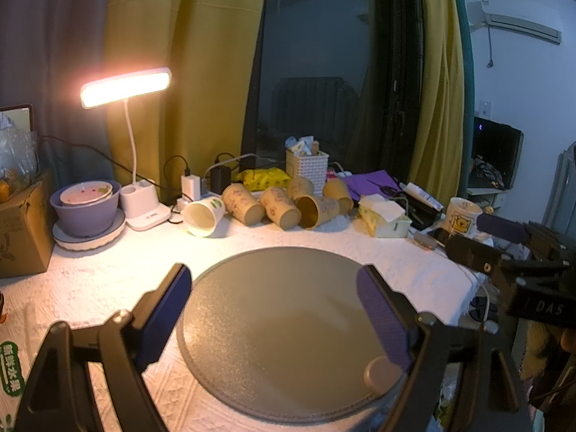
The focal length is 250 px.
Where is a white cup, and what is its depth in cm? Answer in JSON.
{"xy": [205, 216], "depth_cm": 47.2}
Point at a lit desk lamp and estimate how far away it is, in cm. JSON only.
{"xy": [127, 88], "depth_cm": 30.7}
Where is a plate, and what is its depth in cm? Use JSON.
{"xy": [91, 240], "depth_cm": 36.6}
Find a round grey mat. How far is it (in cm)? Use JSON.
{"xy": [286, 345], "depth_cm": 25.5}
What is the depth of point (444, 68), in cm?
85.7
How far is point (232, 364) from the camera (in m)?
0.224
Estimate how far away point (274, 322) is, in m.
0.288
